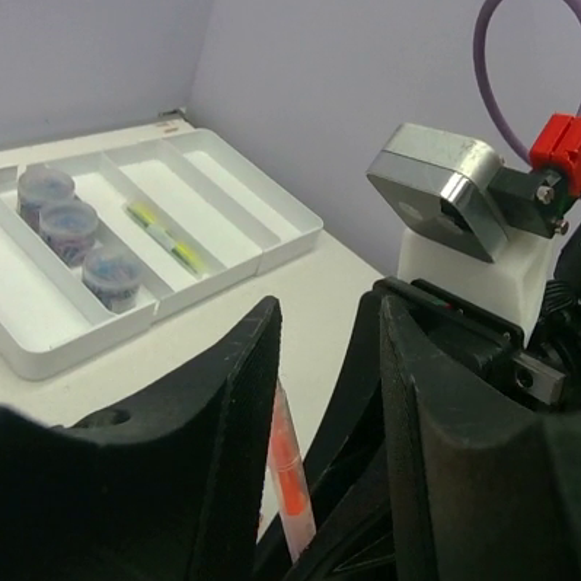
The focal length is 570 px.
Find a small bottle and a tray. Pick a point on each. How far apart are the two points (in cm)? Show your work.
Small bottle: pixel (41, 187), depth ≈ 64.6 cm
Tray: pixel (208, 195), depth ≈ 82.9 cm
Difference across the image ≈ 14.6 cm
Depth difference = 82.9 − 64.6 = 18.3 cm
Distance = √(difference across the image² + depth difference²) = √(14.6² + 18.3²) = 23.4 cm
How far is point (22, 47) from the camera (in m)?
0.723
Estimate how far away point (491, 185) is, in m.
0.169
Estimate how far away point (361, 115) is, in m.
0.856
